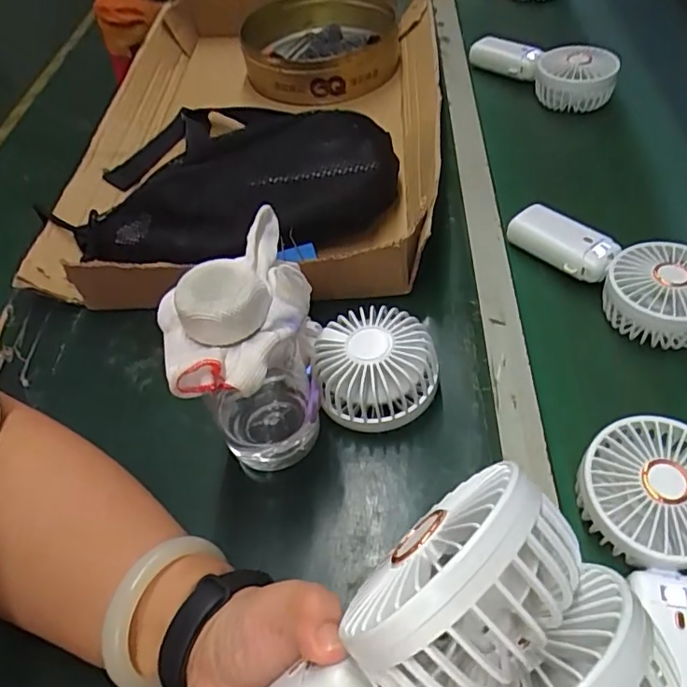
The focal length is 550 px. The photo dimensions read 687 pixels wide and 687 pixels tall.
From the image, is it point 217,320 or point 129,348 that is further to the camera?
point 129,348

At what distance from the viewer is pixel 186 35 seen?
713 millimetres

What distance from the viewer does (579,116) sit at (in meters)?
0.645

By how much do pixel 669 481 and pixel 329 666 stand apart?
229 millimetres

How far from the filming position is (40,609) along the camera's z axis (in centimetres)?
28.6

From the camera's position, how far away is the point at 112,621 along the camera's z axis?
0.268 metres

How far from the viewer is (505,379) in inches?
16.13

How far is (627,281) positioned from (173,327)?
33.8 centimetres

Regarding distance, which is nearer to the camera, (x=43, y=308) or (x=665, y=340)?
(x=665, y=340)

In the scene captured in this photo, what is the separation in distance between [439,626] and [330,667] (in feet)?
0.203

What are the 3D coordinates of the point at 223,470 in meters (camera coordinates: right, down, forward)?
(-0.081, 0.087, 0.380)

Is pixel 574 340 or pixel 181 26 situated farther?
pixel 181 26

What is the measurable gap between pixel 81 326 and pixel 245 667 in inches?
12.72

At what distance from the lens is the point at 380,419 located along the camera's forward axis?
0.367 metres

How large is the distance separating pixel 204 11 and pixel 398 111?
0.956 feet

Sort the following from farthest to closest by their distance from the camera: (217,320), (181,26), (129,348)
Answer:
(181,26)
(129,348)
(217,320)

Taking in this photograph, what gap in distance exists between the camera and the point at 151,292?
445 mm

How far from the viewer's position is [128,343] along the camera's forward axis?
0.451 m

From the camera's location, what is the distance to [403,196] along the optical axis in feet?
1.661

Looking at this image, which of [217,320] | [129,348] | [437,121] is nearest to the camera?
[217,320]

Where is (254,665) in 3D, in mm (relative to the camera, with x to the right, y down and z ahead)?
(-38, 137, 233)

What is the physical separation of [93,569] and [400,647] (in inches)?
7.36

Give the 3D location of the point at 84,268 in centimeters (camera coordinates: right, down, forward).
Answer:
(-19.5, -5.6, 43.6)
